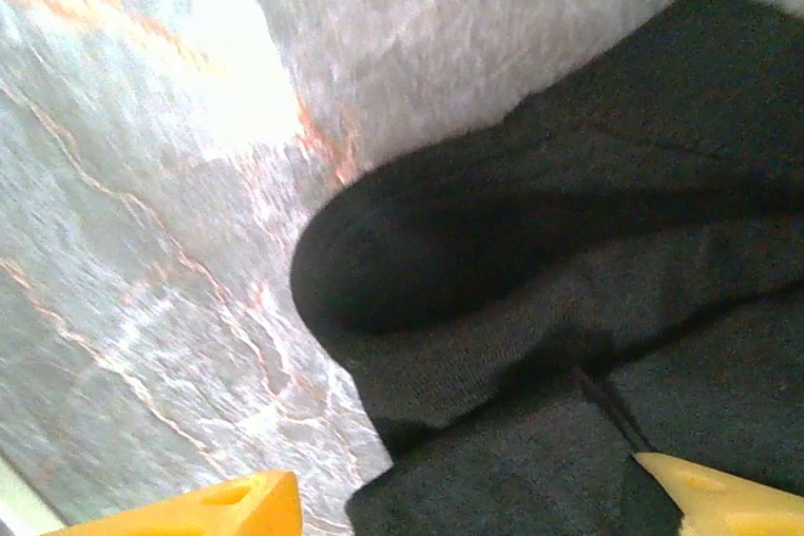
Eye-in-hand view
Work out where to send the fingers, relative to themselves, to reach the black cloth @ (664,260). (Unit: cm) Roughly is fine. 4 centimetres to the right, 3 centimetres up and 2 centimetres forward, gripper frame.
